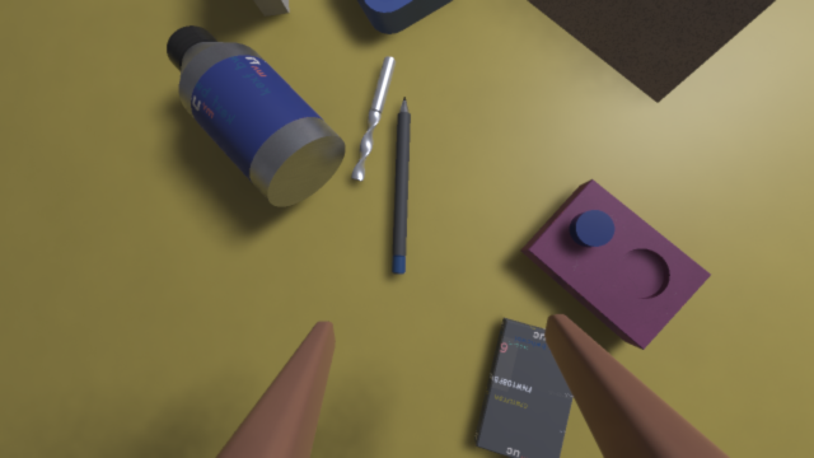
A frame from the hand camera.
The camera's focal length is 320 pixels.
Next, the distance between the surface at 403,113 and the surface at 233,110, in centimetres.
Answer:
Approximately 9.6 cm.
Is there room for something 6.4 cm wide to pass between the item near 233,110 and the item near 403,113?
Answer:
No.
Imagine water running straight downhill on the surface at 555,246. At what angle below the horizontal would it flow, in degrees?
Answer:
Approximately 0°.
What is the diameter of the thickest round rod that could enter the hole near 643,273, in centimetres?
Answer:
Approximately 2.7 cm.
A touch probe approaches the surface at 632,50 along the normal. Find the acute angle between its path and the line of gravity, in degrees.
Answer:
Approximately 47°.
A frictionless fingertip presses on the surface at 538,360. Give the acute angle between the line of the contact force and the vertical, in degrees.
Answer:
Approximately 0°.
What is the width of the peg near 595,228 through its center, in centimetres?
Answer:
Approximately 2.0 cm.
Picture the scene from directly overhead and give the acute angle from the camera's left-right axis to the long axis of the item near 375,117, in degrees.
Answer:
Approximately 75°.
